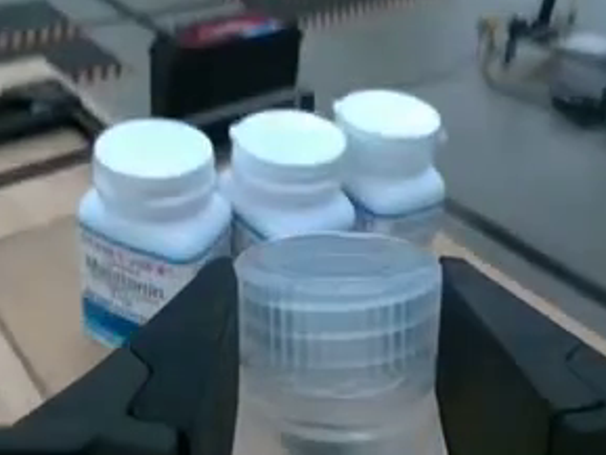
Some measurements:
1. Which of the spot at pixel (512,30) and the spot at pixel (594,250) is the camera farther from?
The spot at pixel (512,30).
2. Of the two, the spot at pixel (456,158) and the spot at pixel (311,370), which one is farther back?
The spot at pixel (456,158).
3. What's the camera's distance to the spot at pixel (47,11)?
~9.9 ft.
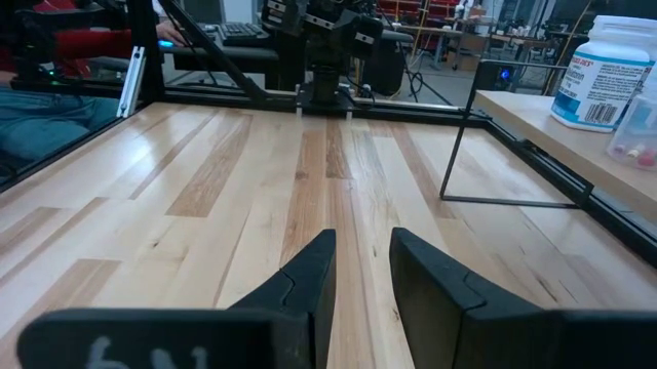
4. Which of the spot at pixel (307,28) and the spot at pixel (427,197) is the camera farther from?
The spot at pixel (307,28).
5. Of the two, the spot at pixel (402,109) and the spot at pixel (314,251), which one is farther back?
The spot at pixel (402,109).
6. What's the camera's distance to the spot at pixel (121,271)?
~0.9 ft.
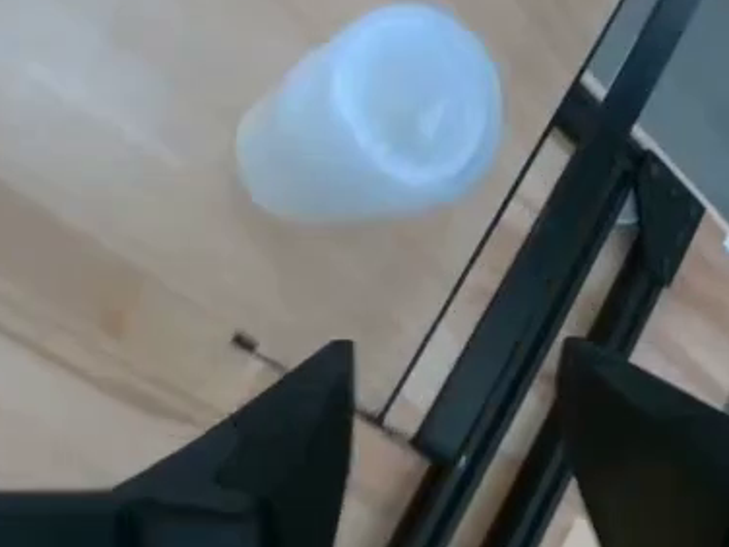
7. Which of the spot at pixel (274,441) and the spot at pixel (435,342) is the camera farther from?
The spot at pixel (435,342).
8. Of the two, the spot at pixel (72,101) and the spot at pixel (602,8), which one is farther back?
The spot at pixel (602,8).
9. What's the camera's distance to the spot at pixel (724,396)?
~1.4 ft.
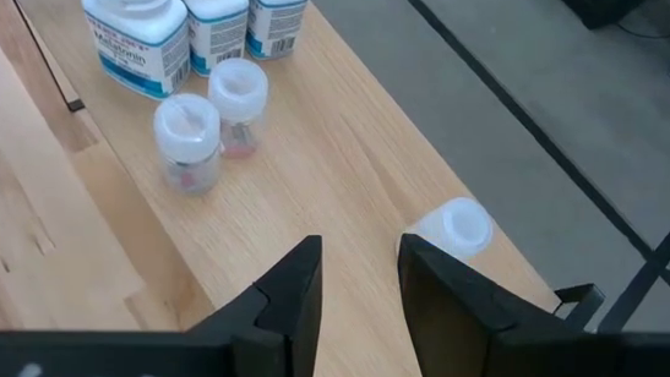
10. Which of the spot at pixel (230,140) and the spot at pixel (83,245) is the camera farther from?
The spot at pixel (83,245).
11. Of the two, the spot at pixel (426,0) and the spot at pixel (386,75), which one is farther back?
The spot at pixel (426,0).
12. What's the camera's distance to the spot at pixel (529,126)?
~6.0 ft.
